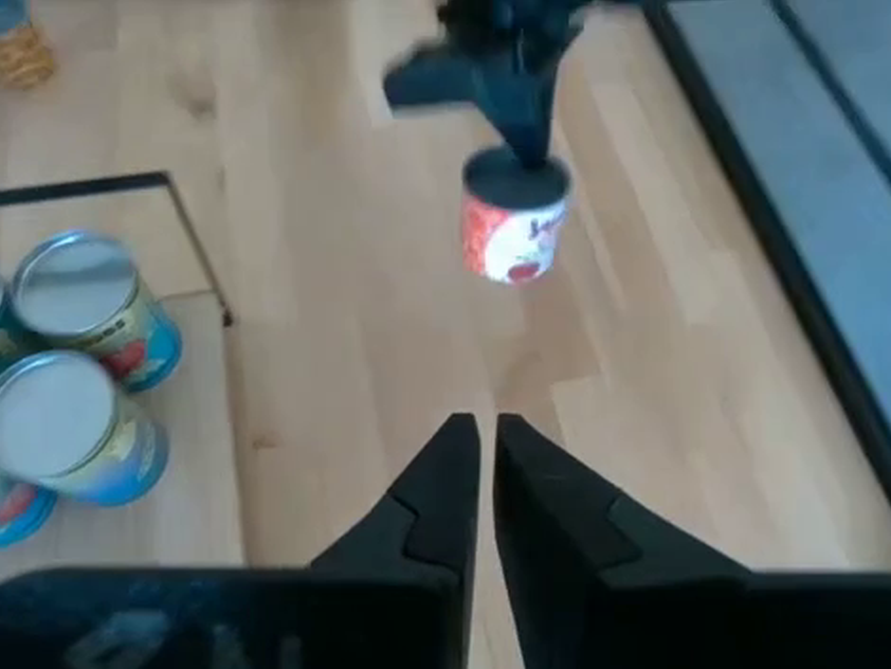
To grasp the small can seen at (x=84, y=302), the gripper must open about 5.7 cm.
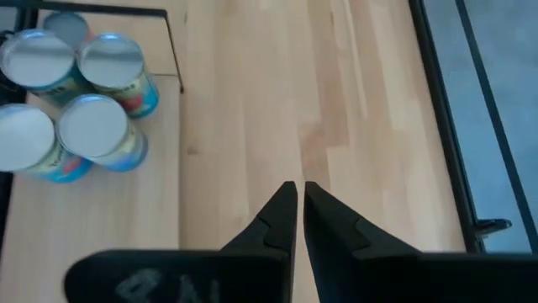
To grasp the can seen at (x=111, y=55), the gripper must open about 6.1 cm.
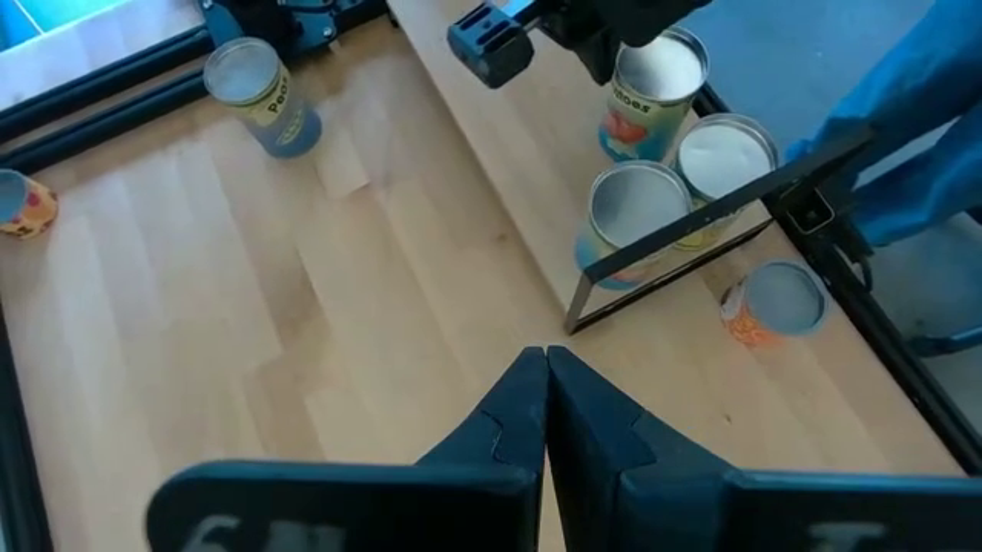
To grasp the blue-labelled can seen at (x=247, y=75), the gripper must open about 6.2 cm.
